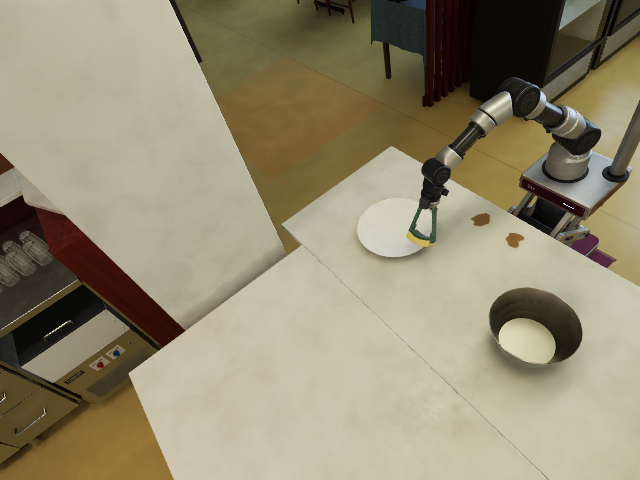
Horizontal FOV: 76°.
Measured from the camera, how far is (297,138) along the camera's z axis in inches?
145.84

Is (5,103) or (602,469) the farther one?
(602,469)

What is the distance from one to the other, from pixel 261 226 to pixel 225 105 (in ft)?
10.246

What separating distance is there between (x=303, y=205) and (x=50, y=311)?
1.763m

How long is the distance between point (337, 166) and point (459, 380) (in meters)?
2.346

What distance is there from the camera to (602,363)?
3.988 feet

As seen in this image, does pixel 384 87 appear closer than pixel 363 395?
No

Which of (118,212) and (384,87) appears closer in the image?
(118,212)

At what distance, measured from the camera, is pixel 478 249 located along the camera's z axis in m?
1.550

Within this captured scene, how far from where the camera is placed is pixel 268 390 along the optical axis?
4.533 ft

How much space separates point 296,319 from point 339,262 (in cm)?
29.3

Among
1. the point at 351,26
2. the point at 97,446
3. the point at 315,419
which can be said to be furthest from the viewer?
the point at 351,26

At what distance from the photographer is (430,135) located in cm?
334.5

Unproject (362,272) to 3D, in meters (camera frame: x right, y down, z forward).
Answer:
(0.167, 0.128, 1.597)

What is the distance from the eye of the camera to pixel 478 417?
119.6 centimetres

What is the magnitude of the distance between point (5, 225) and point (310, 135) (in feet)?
7.752

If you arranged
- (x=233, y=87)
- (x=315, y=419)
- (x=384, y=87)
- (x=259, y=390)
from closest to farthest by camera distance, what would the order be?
(x=315, y=419) < (x=259, y=390) < (x=384, y=87) < (x=233, y=87)

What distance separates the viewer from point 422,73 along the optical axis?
392.6 centimetres

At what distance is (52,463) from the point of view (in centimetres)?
229.9

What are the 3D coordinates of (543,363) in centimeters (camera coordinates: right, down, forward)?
(68.6, 37.9, 124.6)

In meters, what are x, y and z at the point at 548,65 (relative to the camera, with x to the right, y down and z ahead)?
(1.579, -1.206, 2.807)

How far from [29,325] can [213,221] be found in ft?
4.600

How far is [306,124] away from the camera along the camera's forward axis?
149.99 inches
